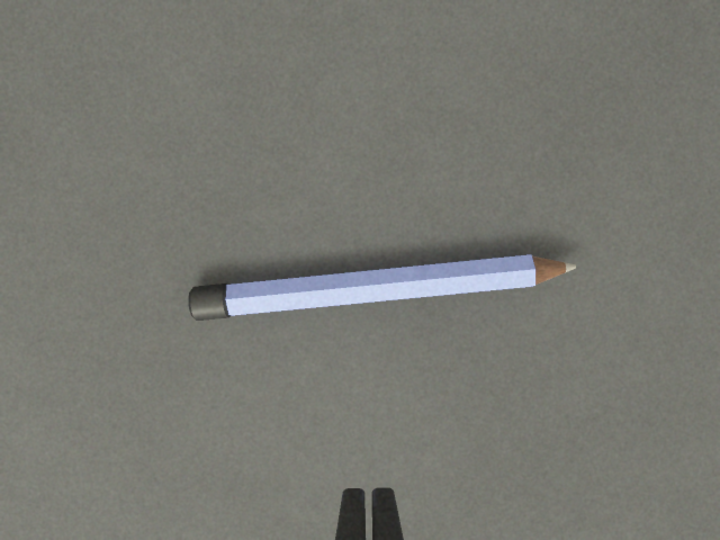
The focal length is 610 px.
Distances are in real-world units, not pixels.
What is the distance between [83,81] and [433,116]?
0.096 m

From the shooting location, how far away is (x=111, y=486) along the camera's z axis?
228mm

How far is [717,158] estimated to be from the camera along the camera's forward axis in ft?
0.580

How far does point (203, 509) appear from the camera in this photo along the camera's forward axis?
233mm

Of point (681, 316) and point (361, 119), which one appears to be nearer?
point (361, 119)

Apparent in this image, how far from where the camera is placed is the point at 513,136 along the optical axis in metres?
0.174

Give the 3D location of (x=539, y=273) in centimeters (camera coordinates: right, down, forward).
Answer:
(5.3, 0.1, 18.2)

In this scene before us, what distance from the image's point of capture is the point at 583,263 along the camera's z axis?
19.1 centimetres

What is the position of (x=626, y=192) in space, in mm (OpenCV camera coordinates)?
(78, -23, 181)

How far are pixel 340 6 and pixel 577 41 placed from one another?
6.4 centimetres

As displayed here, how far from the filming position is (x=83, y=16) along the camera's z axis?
0.160 metres

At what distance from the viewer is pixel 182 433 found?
0.715ft

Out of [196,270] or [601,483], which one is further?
[601,483]

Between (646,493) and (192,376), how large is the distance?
17.2 cm

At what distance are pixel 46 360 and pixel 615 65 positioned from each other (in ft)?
0.648

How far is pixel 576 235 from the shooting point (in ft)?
0.613

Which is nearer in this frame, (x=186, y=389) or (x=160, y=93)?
(x=160, y=93)
